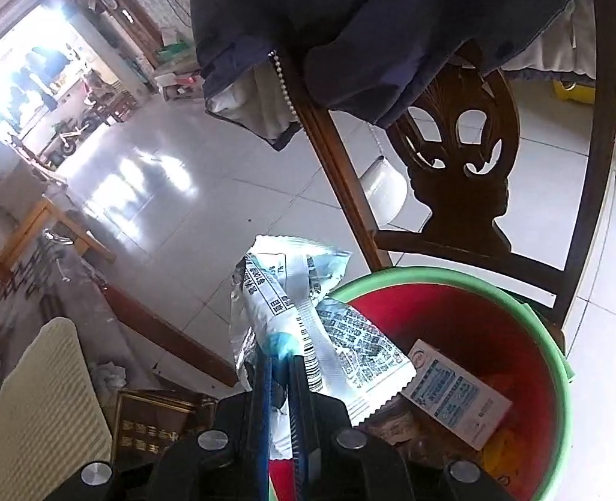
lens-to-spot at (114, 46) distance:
12.3 feet
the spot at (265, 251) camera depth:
0.5 feet
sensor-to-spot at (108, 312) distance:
1.3 feet
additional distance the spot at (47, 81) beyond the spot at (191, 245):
6.4 feet
